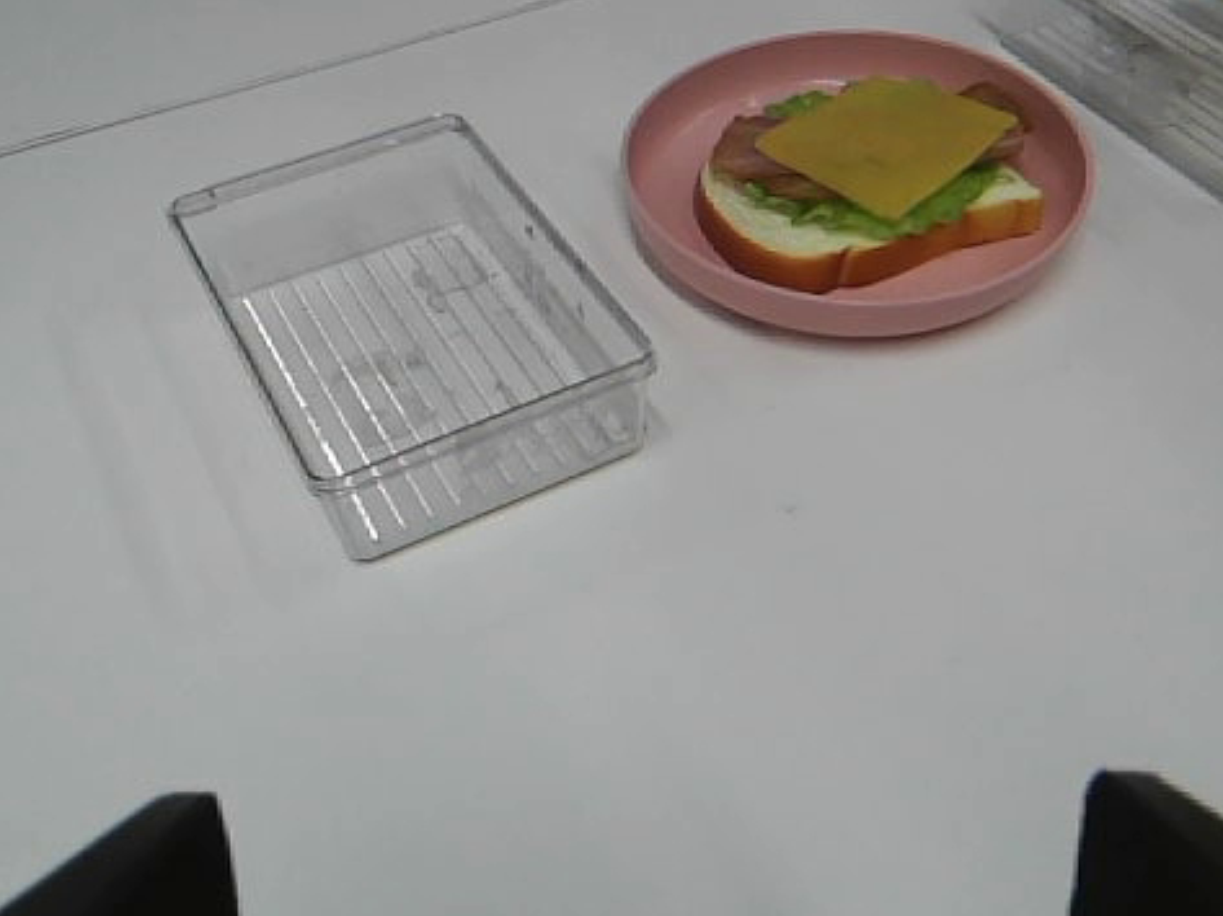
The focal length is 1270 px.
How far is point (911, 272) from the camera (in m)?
0.557
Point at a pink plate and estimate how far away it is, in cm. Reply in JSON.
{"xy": [670, 138], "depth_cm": 61.7}
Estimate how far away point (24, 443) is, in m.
0.510
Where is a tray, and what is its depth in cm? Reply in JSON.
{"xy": [448, 366], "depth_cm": 53.4}
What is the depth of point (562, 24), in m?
0.717
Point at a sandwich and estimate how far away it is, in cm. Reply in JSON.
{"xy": [849, 185], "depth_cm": 55.2}
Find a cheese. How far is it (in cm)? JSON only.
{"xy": [885, 141], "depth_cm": 56.7}
